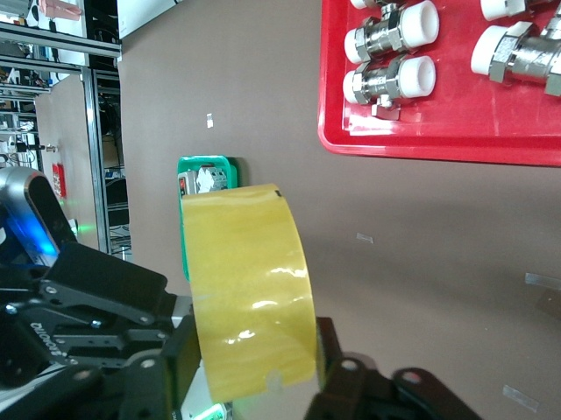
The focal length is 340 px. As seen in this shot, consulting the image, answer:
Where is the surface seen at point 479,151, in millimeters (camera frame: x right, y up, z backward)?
(197, 60, -336)

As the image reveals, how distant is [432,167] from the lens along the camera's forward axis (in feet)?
1.294

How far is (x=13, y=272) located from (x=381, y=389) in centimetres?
21.8

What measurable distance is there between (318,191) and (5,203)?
0.403 m

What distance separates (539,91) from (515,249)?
152mm

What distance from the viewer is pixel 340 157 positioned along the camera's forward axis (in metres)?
0.498

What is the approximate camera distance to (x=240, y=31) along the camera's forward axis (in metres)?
0.648

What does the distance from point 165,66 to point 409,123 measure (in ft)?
2.537

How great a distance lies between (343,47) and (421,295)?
33.8 centimetres

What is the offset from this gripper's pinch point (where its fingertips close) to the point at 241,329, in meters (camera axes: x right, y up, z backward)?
(-0.006, 0.011, 0.024)

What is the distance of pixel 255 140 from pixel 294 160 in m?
0.117

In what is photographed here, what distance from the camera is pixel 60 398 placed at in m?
0.097

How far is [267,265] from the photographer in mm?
146

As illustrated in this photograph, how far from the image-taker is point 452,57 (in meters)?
0.358

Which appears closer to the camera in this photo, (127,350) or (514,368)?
(127,350)

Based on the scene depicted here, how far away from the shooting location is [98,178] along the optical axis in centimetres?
186.0

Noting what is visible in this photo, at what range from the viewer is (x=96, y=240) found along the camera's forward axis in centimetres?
190.4

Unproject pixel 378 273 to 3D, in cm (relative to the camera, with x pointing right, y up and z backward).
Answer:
(13.3, -8.6, -47.1)

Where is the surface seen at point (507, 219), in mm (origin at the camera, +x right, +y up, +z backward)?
(228, -8, -342)

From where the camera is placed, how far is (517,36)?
27.7 cm

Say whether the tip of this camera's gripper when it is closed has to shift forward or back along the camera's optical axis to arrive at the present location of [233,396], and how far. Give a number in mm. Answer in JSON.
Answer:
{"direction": "back", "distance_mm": 19}

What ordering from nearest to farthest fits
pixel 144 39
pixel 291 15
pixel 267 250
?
pixel 267 250 < pixel 291 15 < pixel 144 39

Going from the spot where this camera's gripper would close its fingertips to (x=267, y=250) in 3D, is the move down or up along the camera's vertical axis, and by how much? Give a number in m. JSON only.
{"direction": "up", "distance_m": 0.042}

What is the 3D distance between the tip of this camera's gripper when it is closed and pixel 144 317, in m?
0.089

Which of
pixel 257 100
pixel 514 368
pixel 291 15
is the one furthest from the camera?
pixel 257 100

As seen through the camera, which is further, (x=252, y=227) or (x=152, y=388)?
(x=252, y=227)

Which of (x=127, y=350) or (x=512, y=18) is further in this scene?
(x=512, y=18)
